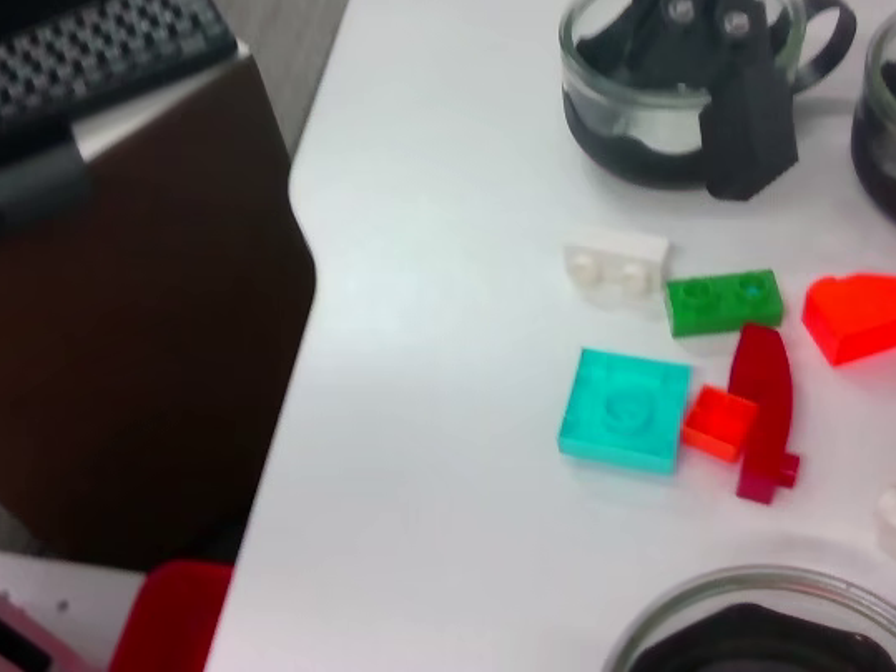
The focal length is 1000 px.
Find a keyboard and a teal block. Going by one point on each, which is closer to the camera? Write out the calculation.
Keyboard: at (64, 49), depth ~ 74.8 cm
Teal block: at (625, 410), depth ~ 28.2 cm
Compare the depths: 28.2 < 74.8
Answer: teal block
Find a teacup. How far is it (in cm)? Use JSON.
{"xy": [650, 127], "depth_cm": 30.8}
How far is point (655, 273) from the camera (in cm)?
31.0
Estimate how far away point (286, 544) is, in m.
0.286
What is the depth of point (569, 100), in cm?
33.1
